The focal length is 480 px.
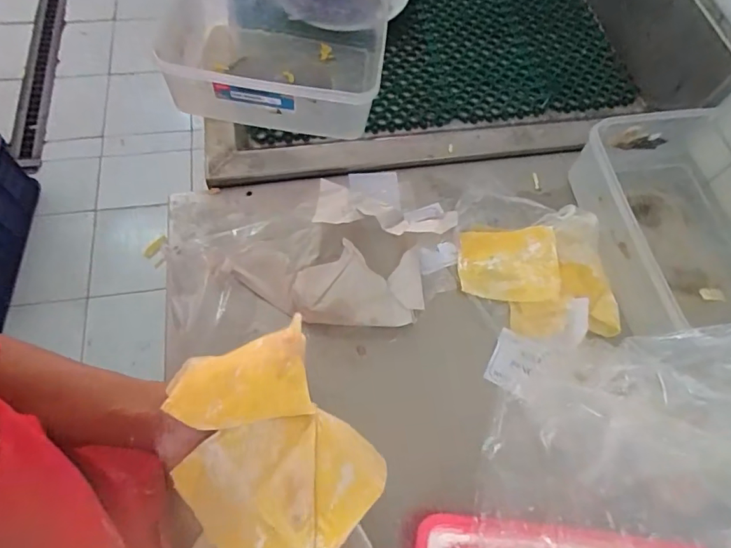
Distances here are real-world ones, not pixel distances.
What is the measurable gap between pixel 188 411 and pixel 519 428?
1.031 ft

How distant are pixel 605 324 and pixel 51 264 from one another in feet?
4.92

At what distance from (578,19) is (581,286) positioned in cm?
50.0

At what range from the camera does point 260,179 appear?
63.0cm

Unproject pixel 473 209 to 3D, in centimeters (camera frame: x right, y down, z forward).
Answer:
(13.9, -8.4, 61.4)

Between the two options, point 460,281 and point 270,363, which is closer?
point 270,363

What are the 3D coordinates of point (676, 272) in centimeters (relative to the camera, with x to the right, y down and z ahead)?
(39.4, -0.4, 61.6)

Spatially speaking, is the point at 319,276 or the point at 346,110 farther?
the point at 346,110

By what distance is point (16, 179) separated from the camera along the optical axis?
4.641ft

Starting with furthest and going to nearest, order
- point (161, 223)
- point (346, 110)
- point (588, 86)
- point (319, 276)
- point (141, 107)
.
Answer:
1. point (141, 107)
2. point (161, 223)
3. point (588, 86)
4. point (346, 110)
5. point (319, 276)

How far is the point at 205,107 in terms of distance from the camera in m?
0.62

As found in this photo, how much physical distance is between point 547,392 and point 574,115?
430mm

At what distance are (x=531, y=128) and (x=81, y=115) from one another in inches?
64.21

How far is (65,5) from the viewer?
1926mm

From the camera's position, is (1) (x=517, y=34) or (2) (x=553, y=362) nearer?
(2) (x=553, y=362)

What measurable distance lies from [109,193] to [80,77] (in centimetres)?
58.0

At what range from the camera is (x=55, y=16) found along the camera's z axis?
1.88 meters

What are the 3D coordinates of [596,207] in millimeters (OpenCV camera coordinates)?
(281, -82, 584)

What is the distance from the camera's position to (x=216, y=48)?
2.306ft

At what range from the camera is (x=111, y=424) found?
403mm

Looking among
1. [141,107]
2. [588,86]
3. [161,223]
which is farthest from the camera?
[141,107]

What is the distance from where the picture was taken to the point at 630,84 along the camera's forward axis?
0.75 meters

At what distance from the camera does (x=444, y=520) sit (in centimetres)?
46.0
